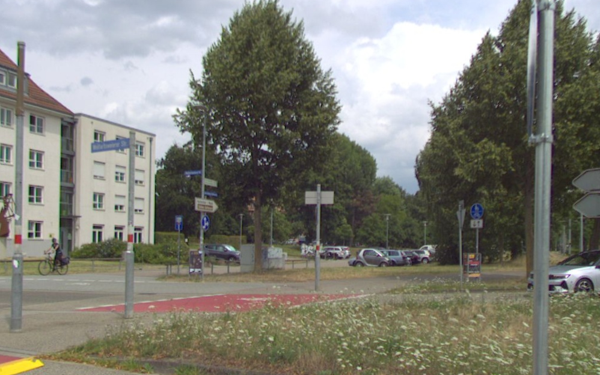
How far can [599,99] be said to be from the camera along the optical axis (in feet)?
71.3

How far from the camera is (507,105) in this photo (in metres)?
27.0

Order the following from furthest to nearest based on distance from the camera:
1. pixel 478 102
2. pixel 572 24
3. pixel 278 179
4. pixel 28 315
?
pixel 278 179, pixel 478 102, pixel 28 315, pixel 572 24

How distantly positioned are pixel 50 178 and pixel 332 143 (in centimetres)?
3063

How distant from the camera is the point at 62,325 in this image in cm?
988

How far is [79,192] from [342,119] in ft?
107

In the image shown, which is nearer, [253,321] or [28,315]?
[253,321]

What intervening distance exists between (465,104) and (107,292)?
17132 mm

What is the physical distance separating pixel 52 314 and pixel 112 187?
45.4 m

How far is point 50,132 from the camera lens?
48388 mm

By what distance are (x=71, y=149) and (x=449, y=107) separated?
36.2 metres

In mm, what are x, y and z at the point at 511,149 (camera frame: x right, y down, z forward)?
(7800, -1342, 22557)

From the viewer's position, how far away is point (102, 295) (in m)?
16.5

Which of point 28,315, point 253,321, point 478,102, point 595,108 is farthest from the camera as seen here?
point 478,102

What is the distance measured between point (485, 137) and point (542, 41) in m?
24.2

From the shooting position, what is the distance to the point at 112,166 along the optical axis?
55.0m

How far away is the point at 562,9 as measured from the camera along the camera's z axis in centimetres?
232

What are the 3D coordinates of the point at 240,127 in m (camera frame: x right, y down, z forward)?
(-2.54, -2.44, 25.58)

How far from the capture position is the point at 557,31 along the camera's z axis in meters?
2.30

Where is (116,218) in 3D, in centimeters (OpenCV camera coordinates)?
(-1708, 283, 5525)

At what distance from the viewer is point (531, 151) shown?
25008mm

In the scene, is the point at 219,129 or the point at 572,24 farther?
the point at 219,129

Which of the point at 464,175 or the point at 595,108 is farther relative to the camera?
the point at 464,175
